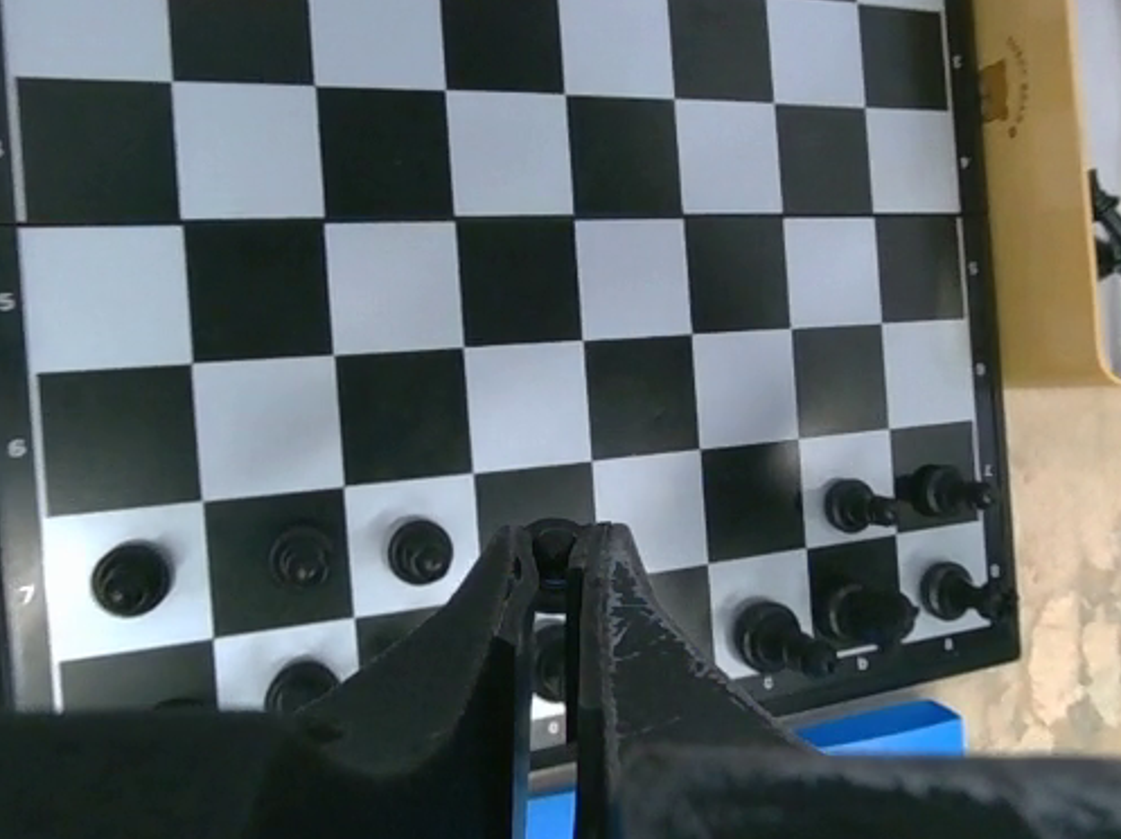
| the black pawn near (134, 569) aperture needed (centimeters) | 1.7 |
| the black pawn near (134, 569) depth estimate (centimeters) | 21.0 |
